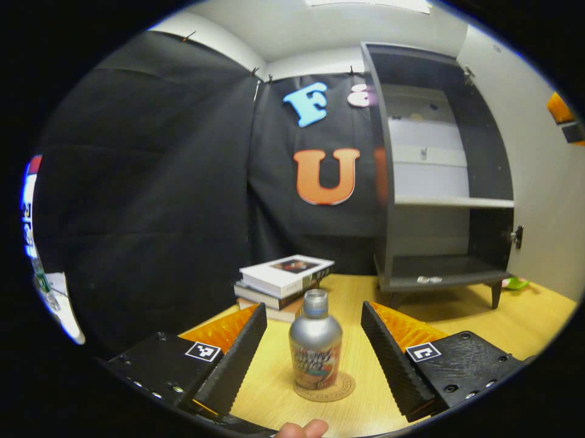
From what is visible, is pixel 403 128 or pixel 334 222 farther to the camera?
pixel 334 222

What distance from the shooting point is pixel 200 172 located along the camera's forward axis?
79.8cm

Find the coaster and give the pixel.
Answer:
(324, 387)

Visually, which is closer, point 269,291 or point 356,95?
point 269,291

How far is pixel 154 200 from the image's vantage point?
2.138 feet

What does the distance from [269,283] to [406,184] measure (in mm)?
554

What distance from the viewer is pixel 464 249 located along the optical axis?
46.1cm

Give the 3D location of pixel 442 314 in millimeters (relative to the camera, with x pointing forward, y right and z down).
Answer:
(335, 375, 287)

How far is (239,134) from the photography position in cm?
93.8

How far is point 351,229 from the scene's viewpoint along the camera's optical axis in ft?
2.625

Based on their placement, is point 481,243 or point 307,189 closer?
point 481,243

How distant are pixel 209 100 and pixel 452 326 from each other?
1.400 m

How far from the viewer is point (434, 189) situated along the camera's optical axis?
1.728ft

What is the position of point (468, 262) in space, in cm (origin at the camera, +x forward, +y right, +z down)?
(37.6, 49.6, 14.5)

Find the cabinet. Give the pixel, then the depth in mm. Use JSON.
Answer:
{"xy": [440, 182], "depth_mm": 516}

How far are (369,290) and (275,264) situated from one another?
33.1 cm

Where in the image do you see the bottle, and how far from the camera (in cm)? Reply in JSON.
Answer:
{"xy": [315, 348], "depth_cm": 15.8}

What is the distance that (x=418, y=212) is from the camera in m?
0.525

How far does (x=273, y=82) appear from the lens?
1034 mm

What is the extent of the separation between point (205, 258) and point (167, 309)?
13.56 inches
